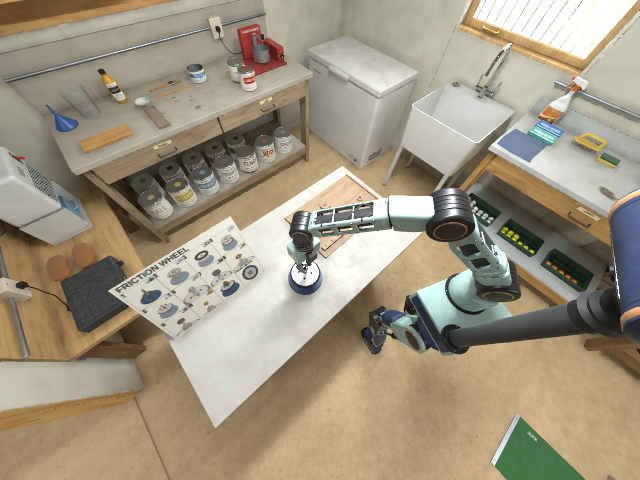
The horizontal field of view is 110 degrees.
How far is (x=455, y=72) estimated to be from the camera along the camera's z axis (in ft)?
6.086

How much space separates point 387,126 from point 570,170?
141.4 cm

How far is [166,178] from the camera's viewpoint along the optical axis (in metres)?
1.865

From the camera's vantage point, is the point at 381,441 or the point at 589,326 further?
the point at 381,441

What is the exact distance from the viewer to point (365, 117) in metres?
2.038

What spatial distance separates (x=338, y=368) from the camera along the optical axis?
1.586 meters

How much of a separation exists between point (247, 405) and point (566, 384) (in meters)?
2.228

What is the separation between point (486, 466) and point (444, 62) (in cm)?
290.3

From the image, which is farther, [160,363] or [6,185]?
[160,363]

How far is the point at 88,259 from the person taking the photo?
4.405 ft

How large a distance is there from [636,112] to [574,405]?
1.896m

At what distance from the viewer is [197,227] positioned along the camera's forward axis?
82.31 inches

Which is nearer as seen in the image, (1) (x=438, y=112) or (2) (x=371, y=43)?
(1) (x=438, y=112)

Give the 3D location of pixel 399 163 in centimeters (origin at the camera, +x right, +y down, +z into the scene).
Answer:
(92.5, -89.0, 261.4)

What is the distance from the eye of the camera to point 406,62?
6.858ft

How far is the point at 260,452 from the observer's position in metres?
1.356

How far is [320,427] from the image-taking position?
1424 mm

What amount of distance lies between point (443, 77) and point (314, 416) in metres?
2.813

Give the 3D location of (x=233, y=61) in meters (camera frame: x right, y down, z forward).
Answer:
(-0.606, -1.250, 1.573)

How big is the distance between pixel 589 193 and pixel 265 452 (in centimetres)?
241.2

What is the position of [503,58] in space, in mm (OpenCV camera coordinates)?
(1270, -1256, 1555)

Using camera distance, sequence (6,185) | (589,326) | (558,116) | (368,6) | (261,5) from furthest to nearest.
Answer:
(368,6), (261,5), (558,116), (6,185), (589,326)

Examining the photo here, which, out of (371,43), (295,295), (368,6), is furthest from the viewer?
(371,43)
